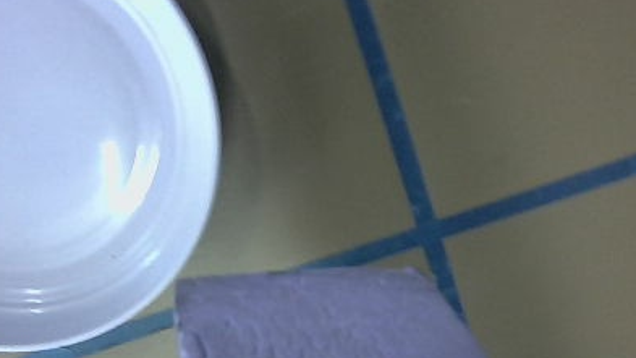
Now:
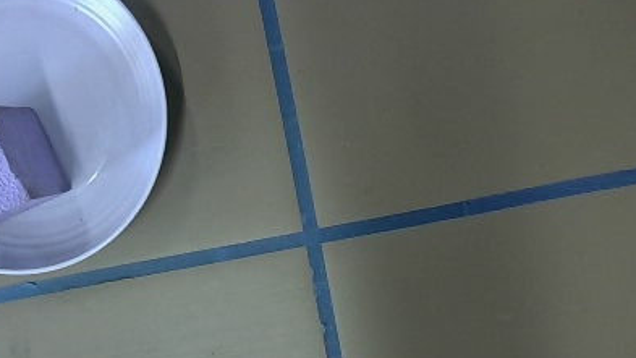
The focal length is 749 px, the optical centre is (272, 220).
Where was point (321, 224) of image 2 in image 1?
[439, 213]
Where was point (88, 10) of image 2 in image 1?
out of view
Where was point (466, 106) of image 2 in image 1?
[628, 24]
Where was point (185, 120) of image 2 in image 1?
[235, 100]
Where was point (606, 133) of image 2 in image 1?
out of view
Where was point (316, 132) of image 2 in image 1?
[421, 90]
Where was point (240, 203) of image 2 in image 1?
[326, 202]
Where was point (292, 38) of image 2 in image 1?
out of view
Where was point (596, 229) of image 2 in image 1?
out of view
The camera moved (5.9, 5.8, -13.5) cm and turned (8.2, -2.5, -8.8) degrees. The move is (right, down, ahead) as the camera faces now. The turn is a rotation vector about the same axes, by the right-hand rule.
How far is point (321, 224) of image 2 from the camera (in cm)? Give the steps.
In image 1: (439, 213)
Lens distortion: small
Without the rotation = (439, 213) rotated by (-8.2, 2.5, 8.8) degrees = (466, 350)
Shift in x = 466 − 321 = 145 px
Pixels from centre = 466 − 272 = 194 px
Depth = (focal length × move right − pixels from centre × move ahead) ÷ shift = (749 × 5.9 − 194 × (-13.5)) ÷ 145 = (4419.1 − (-2619)) ÷ 145 = 7038.1 ÷ 145 = 48.5 cm
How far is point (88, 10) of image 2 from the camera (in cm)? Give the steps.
In image 1: out of view, so can't triangulate
Depth by eye ≈ 46.9 cm
